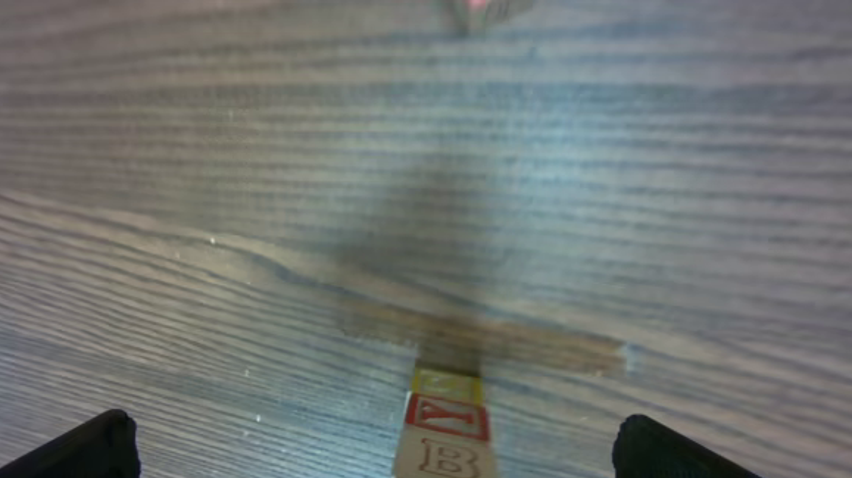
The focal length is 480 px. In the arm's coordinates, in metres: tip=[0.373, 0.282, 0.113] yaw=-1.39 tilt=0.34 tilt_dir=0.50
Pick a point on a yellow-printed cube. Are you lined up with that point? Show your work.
Yellow-printed cube: pixel (436, 383)
Spot straight below the gripper: (417, 312)
Offset right in the picture ≈ 0.008 m
Offset up in the picture ≈ -0.027 m
Picture right, in the arm's axes = (cos(yaw), sin(yaw)) = (cos(-1.39), sin(-1.39)) = (0.180, -0.984)
Picture up, in the arm's axes = (-sin(yaw), cos(yaw)) = (0.984, 0.180)
Move = offset right · picture right + offset up · picture up = 0.008 · (0.180, -0.984) + (-0.027) · (0.984, 0.180) = (-0.025, -0.013) m
New position = tip + move = (0.373, 0.282) + (-0.025, -0.013) = (0.348, 0.269) m
Length of the move = √((-0.025)² + (-0.013)²) = 0.028 m
Lined up (within 0.02 m)? 0.028 ≥ 0.02, so no
